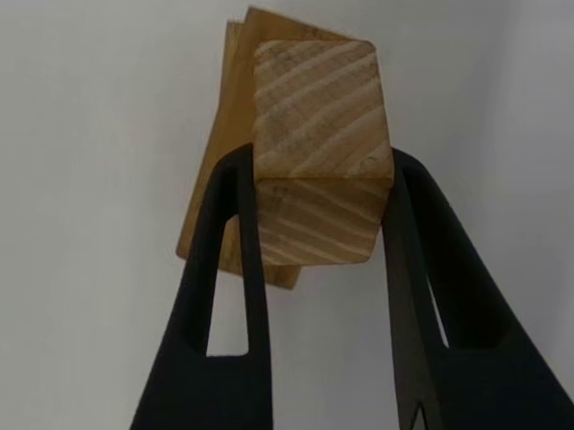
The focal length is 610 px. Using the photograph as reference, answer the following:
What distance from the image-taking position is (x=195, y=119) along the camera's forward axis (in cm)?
17.1

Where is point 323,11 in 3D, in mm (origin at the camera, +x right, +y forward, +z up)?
(10, 163, 56)

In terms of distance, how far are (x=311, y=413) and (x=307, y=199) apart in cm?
10.3

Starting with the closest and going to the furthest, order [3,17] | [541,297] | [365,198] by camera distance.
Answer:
[365,198], [3,17], [541,297]

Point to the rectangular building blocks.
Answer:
[229,127]

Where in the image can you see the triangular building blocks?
[320,152]

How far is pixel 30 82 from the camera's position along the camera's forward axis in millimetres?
168

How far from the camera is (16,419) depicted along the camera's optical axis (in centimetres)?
19.4

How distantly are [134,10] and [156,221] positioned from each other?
6.0 cm

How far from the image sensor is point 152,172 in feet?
0.572

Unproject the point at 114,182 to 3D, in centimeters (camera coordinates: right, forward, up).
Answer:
(-5.0, 17.5, 1.0)

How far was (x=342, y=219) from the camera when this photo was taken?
0.119 m

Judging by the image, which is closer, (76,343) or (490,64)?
(490,64)

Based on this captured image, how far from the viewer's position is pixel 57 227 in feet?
0.585

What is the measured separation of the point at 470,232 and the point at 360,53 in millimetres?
80

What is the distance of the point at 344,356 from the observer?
18.8 cm

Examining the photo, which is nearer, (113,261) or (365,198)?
(365,198)

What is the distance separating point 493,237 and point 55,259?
0.130m

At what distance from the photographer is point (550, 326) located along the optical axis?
18.6cm
